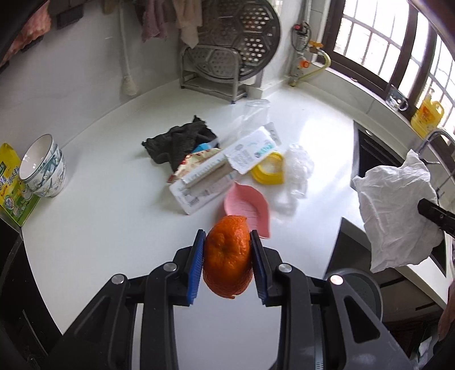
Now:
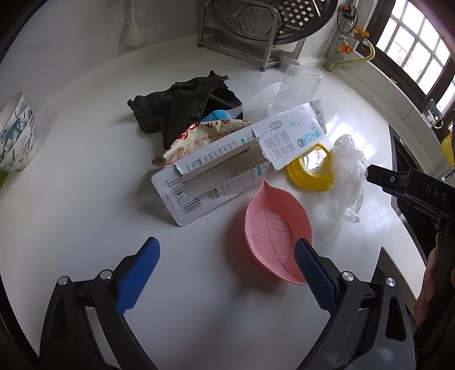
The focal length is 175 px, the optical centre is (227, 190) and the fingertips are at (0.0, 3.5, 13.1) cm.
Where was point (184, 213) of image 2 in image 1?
[190, 206]
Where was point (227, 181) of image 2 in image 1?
[212, 185]
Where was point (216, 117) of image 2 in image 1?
[202, 149]
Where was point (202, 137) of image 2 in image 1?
[195, 162]
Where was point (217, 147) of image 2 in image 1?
[204, 166]
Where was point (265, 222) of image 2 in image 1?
[239, 206]
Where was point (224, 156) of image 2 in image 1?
[209, 171]
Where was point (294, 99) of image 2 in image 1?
[254, 125]
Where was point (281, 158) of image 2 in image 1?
[244, 167]
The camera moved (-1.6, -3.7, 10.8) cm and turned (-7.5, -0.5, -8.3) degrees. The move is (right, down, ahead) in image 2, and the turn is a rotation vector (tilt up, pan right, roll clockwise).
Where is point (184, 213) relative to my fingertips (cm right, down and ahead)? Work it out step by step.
Same point in image 1: (190, 206)
Lens distortion: small
Corrected for the turn = (190, 206) rotated by (7.5, 0.5, 8.3) degrees = (191, 178)
Shift in y = 178 - 213 = -35 px
Pixels from centre = 178 - 190 = -12 px
Depth = (focal length × move down - pixels from centre × move ahead) / shift = (175 × (-3.7) - (-12) × 10.8) / (-35) = (-647.5 - (-129.6)) / (-35) = -517.9 / (-35) = 14.8 cm
Right of the camera = (x - centre x) × depth / focal length = (184 - 227) × 14.8 / 175 = -3.6 cm
Down from the camera = (y - centre y) × depth / focal length = (213 - 190) × 14.8 / 175 = 1.9 cm
Offset = (right, down, depth) - fingertips = (-3.6, 1.9, 14.8) - (0.0, 3.5, 13.1) = (-3.6, -1.6, 1.7) cm
Between the fingers? no
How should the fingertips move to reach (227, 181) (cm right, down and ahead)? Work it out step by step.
Same point in image 1: (212, 185)
Lens distortion: small
Corrected for the turn = (212, 185) rotated by (7.5, 0.5, 8.3) degrees = (216, 160)
Shift in y = 160 - 181 = -21 px
Pixels from centre = 160 - 190 = -30 px
Depth = (focal length × move down - pixels from centre × move ahead) / shift = (175 × (-3.7) - (-30) × 10.8) / (-21) = (-647.5 - (-324)) / (-21) = -323.5 / (-21) = 15.4 cm
Right of the camera = (x - centre x) × depth / focal length = (227 - 227) × 15.4 / 175 = 0.0 cm
Down from the camera = (y - centre y) × depth / focal length = (181 - 190) × 15.4 / 175 = -0.8 cm
Offset = (right, down, depth) - fingertips = (0.0, -0.8, 15.4) - (0.0, 3.5, 13.1) = (0.0, -4.3, 2.3) cm
Between the fingers? no
